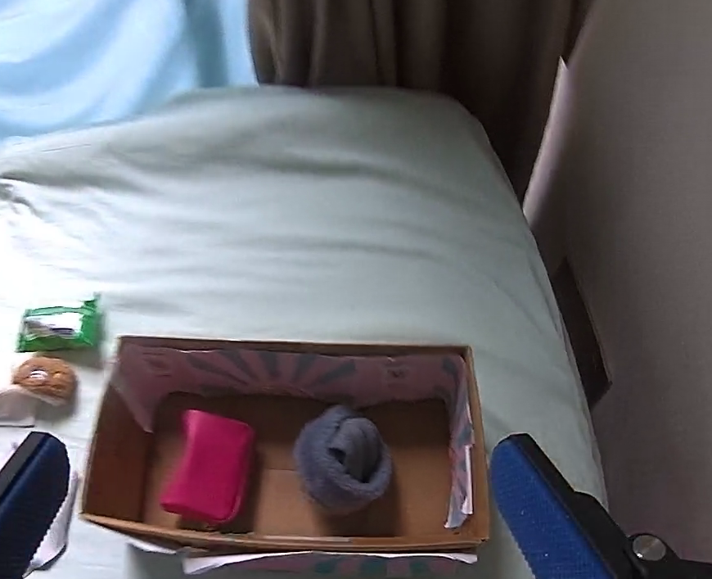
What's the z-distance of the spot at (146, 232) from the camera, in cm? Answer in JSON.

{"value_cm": 58.3}

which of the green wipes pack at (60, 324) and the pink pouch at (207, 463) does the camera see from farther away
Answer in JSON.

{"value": "green wipes pack"}

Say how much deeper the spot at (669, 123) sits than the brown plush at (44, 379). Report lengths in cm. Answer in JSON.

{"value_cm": 7.4}

